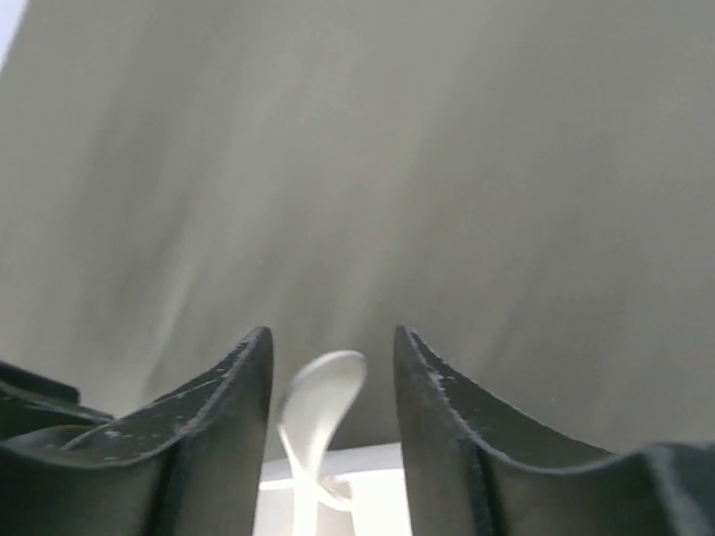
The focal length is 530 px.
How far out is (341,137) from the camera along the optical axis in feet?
1.004

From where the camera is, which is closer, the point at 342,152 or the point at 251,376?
the point at 251,376

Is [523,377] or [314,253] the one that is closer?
[523,377]

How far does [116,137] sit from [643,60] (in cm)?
35.8

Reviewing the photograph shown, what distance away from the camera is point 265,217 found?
32.6cm

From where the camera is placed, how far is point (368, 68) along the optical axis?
0.994 feet

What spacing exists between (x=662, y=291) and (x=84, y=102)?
43.5cm

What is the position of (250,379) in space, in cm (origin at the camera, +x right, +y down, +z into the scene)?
(-2.2, 2.3, 10.9)

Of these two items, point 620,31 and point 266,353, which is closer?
point 266,353

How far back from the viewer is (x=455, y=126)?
274 mm

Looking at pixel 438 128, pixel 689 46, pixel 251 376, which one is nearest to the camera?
pixel 251 376

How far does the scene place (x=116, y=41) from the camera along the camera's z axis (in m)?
0.420

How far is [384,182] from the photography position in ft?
0.950

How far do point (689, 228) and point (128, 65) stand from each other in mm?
396

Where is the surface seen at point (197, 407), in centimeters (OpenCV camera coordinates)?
(-2.7, 2.3, 8.8)

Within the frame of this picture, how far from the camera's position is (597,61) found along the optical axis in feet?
0.799

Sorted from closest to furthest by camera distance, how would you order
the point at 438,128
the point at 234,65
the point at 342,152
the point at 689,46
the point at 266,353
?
the point at 266,353
the point at 689,46
the point at 438,128
the point at 342,152
the point at 234,65

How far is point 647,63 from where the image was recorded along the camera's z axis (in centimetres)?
23.4

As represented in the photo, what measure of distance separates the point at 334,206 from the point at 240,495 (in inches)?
8.59

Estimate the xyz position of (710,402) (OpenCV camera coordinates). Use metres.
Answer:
(0.138, 0.053, 0.209)

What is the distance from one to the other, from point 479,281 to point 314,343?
100mm

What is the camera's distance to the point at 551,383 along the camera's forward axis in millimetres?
238

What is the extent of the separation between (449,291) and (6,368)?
0.254 metres
